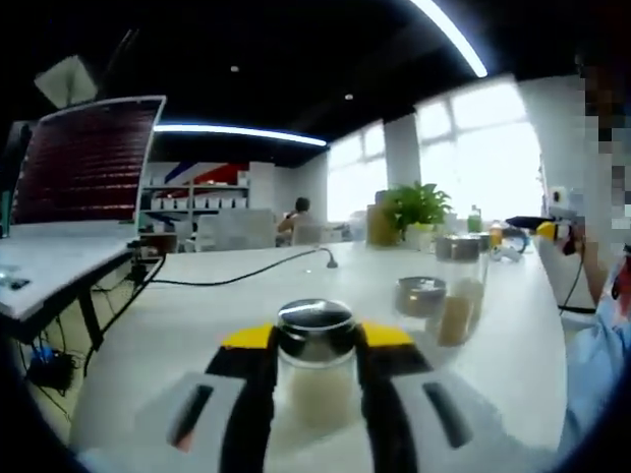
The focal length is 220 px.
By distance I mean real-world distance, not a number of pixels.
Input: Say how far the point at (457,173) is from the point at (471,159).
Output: 0.9 feet.
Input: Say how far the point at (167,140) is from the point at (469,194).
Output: 18.7 feet.
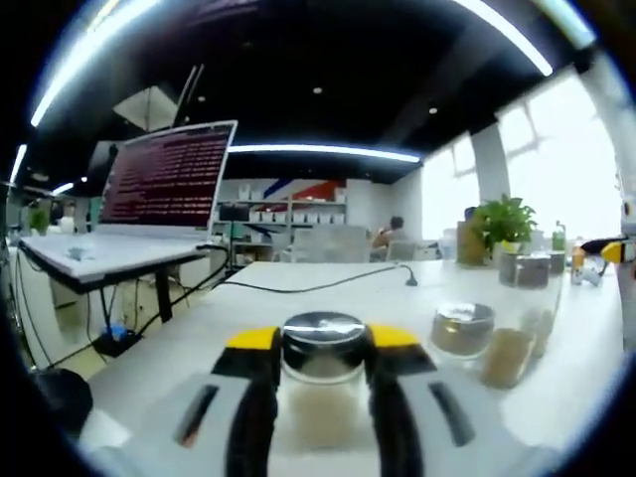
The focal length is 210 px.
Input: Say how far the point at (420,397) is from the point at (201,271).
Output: 11.4 feet.
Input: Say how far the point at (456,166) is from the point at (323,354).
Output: 13.2 feet.
